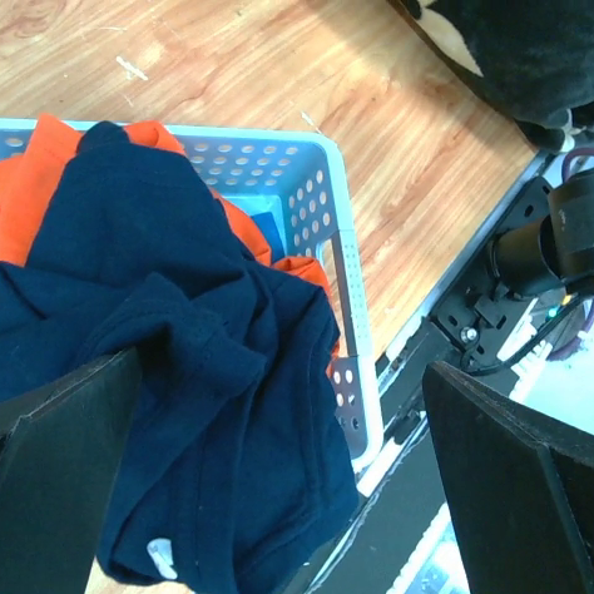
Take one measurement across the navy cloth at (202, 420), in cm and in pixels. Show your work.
Real size ~ 17.7 cm
Opposite edges: (30, 252), (326, 541)
Size in pixels = sqrt((326 - 30)**2 + (541 - 252)**2) = 414 px
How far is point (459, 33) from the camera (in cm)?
39.3
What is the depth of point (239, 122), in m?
0.39
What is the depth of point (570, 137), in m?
0.49
